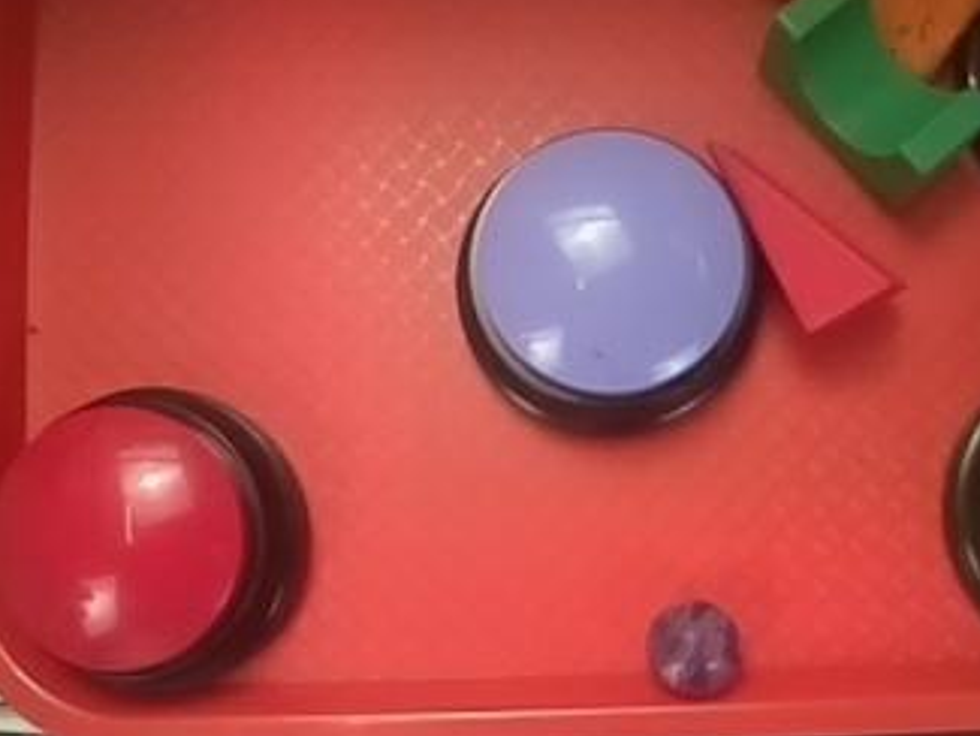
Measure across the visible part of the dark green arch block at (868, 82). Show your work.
Actual size ≈ 6.3 cm
Opposite edges: (789, 3), (951, 165)
Size in the image = √((951 − 789)² + (165 − 3)²) = 229 px
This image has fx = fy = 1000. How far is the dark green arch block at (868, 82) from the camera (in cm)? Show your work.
Distance = focal length × actual size ÷ size in the image = 1000 × 6.3 ÷ 229 = 27.5 cm
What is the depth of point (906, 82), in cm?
28.8
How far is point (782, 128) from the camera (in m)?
0.30
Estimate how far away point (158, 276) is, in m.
0.30
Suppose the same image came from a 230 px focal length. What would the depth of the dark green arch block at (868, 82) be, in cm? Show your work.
Distance = focal length × actual size ÷ size in the image = 230 × 6.3 ÷ 229 = 6.3 cm
